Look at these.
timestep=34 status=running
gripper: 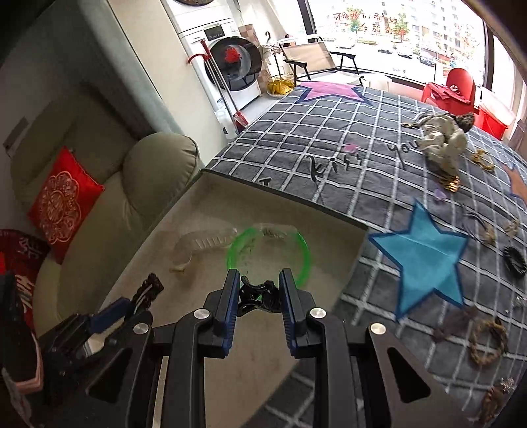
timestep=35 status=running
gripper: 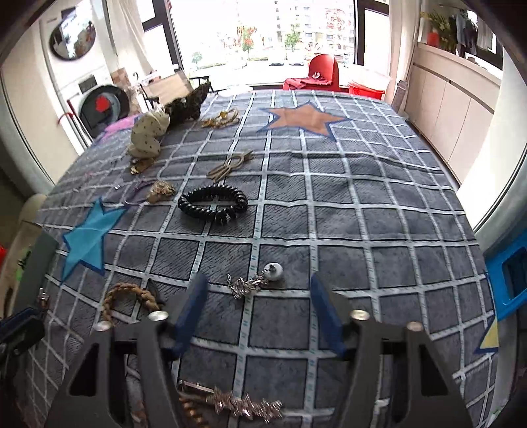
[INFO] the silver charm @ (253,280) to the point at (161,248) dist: 8 cm
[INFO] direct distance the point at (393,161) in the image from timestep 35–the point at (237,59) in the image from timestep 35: 200 cm
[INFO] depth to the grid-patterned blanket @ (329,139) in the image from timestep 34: 27 cm
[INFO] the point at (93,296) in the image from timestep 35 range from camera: 13 cm
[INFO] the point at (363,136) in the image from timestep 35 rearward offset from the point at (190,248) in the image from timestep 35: 8 cm
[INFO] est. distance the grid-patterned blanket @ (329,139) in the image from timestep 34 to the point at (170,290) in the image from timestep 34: 29 cm
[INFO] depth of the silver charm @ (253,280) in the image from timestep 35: 13 cm
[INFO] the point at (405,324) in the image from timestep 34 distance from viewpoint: 12 cm
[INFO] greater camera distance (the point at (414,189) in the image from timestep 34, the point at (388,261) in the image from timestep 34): the point at (414,189) in the image from timestep 34
